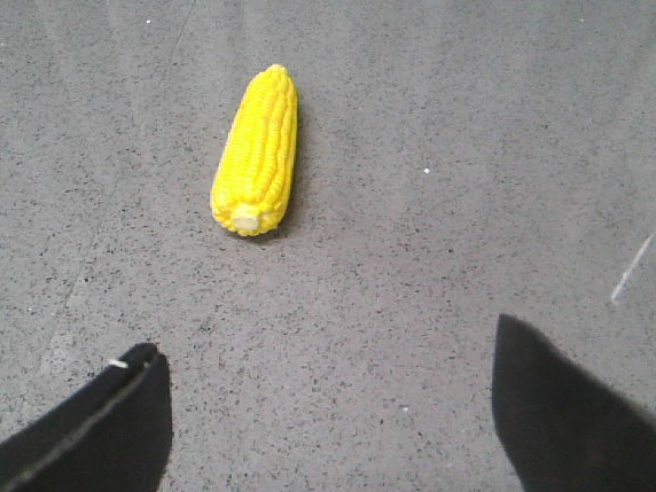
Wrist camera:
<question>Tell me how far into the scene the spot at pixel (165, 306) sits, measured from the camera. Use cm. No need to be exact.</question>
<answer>34 centimeters</answer>
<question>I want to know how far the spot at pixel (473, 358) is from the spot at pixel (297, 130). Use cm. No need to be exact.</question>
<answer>23 centimeters</answer>
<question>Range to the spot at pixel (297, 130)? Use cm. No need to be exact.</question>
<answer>46 centimeters</answer>
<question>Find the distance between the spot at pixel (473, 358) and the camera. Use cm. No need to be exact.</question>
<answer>33 centimeters</answer>
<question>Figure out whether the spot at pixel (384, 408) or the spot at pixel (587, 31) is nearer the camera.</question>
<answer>the spot at pixel (384, 408)</answer>
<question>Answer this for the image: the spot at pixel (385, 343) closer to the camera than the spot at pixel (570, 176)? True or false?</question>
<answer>true</answer>
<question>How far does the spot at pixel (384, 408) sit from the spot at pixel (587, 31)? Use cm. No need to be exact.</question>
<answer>49 centimeters</answer>
